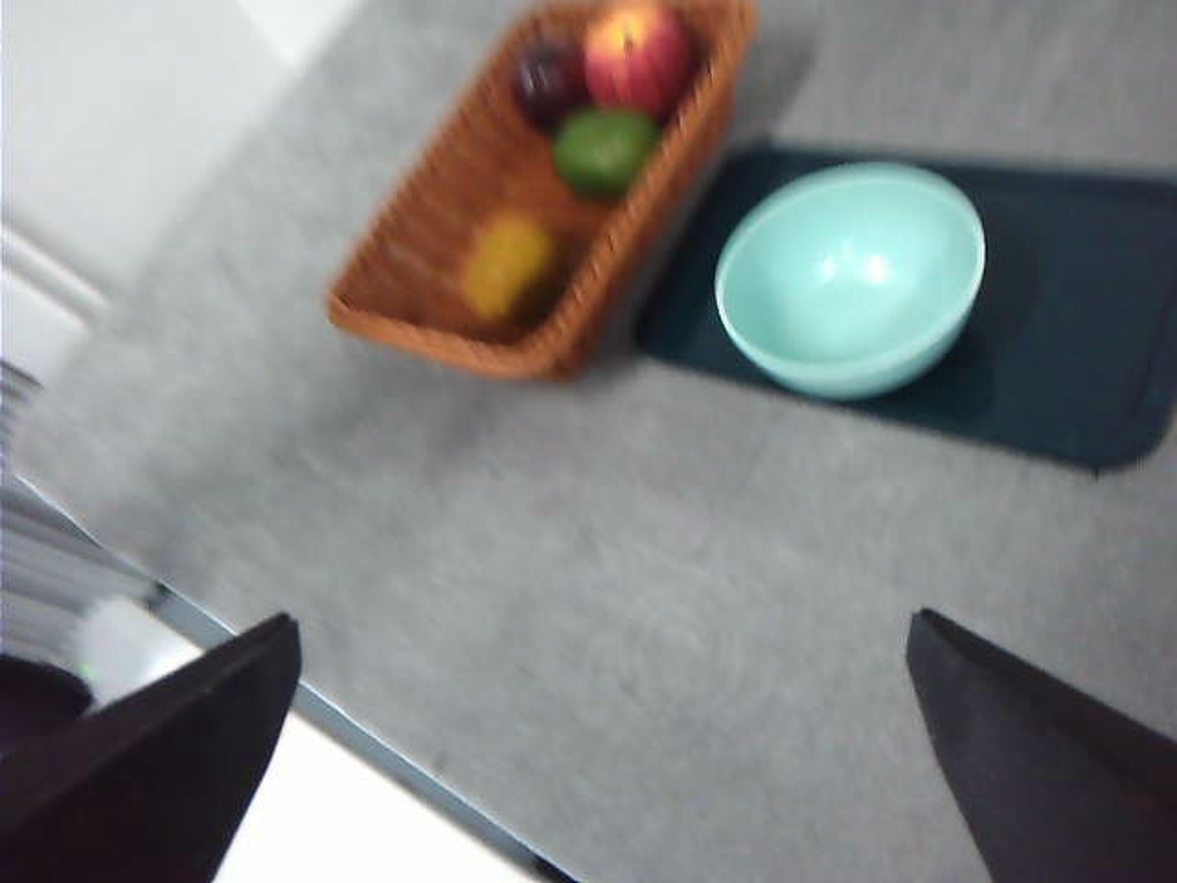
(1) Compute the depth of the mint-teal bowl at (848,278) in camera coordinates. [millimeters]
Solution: Estimated at 438 millimeters.
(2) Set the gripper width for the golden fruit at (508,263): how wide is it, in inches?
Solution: Close to 2.5 inches.
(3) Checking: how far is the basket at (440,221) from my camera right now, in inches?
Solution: It's roughly 22.3 inches from the lens.
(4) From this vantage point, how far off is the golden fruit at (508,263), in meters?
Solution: Close to 0.481 meters.
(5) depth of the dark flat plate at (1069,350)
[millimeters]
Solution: Its depth is about 383 millimeters.
